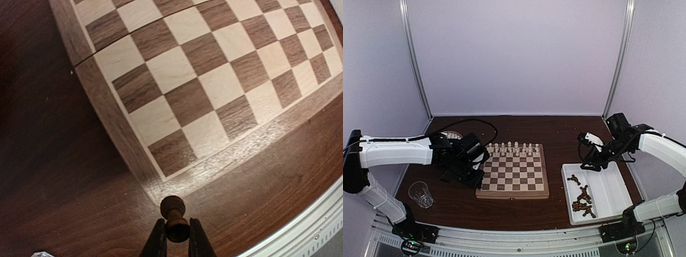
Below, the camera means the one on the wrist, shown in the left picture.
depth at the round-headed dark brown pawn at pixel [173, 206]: 11 cm
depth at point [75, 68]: 13 cm
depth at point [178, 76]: 14 cm
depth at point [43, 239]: 17 cm
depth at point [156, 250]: 6 cm
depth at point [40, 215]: 17 cm
